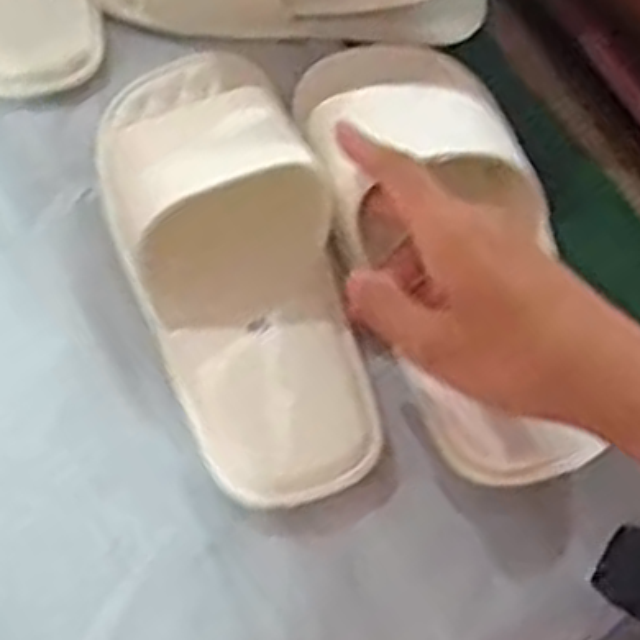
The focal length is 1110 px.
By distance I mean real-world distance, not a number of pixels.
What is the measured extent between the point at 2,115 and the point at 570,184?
315 millimetres

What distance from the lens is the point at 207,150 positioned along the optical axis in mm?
550

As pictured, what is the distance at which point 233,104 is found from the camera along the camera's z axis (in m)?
0.567

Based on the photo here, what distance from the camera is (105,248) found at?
0.551 m

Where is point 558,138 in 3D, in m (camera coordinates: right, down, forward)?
(0.133, -0.102, 0.630)

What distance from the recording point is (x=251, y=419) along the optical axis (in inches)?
19.60

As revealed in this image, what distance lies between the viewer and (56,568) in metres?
0.474

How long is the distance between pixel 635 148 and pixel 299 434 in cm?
24.8

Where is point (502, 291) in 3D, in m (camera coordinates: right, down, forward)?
(0.072, -0.012, 0.447)

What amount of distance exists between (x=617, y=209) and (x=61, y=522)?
33.4 cm

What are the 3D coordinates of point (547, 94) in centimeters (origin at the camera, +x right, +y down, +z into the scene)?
(12.7, -12.7, 62.9)

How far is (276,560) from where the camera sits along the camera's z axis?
480mm

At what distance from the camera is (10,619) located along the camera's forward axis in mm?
462

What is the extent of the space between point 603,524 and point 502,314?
10.9 cm

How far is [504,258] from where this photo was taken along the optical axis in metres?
0.450

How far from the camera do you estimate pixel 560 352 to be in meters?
0.437

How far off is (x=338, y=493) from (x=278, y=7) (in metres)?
0.279
